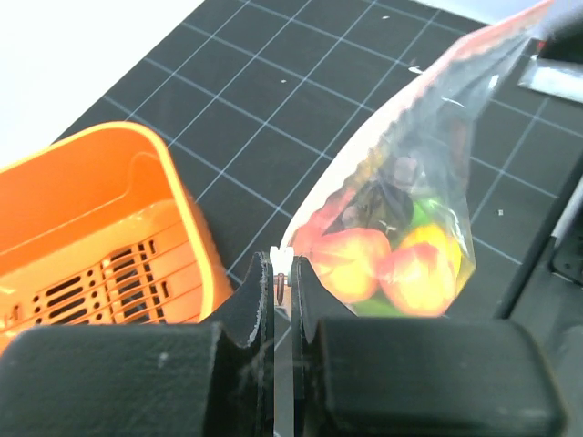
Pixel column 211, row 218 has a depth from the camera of 501 millimeters.
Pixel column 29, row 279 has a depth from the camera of 474 millimeters.
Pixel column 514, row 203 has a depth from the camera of 448 millimeters.
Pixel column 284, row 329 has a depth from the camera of 423 millimeters.
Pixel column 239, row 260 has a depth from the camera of 468 millimeters.
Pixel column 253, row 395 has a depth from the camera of 58 millimeters.
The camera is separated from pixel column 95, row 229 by 485 millimeters.
